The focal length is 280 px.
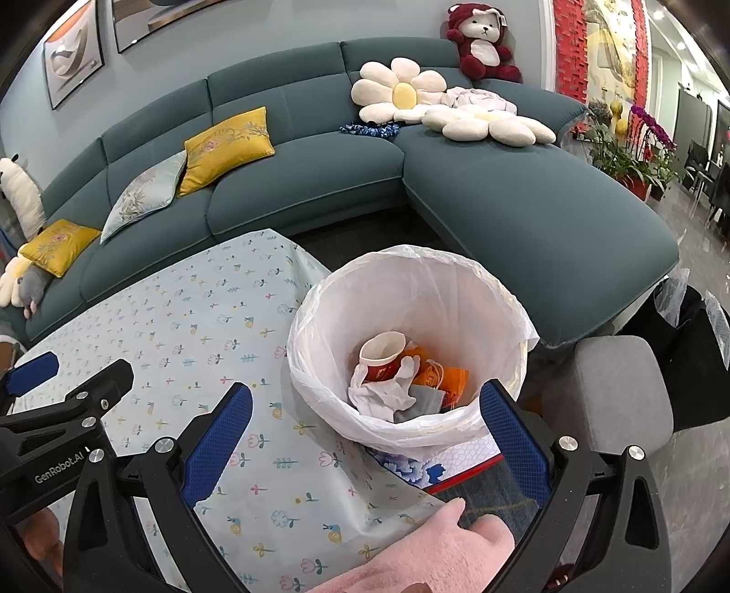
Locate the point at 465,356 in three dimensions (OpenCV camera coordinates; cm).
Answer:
(15.1, 7.7, 41.2)

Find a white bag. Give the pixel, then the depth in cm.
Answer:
(456, 283), 37.1 cm

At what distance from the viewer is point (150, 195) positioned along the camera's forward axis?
806 mm

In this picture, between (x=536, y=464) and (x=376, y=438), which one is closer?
(x=536, y=464)

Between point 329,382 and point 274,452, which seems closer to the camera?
point 274,452

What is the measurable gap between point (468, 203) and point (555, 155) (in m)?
0.487

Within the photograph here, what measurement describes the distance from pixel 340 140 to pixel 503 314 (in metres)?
0.941

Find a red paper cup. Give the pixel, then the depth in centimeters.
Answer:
[383, 361], 41.7 centimeters

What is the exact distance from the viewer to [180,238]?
2.602 ft

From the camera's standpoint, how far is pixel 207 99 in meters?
0.976

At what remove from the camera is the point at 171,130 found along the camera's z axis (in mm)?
985

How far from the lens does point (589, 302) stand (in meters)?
0.405

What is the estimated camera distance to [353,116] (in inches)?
45.18

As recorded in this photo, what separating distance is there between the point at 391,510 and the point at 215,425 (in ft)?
0.852

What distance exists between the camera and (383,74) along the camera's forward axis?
41.11 inches

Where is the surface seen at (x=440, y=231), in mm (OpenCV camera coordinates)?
(202, -206, 746)

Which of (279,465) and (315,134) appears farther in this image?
(315,134)

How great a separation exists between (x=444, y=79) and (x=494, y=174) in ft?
3.243

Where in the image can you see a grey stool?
(616, 388)

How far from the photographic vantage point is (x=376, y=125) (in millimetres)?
1091
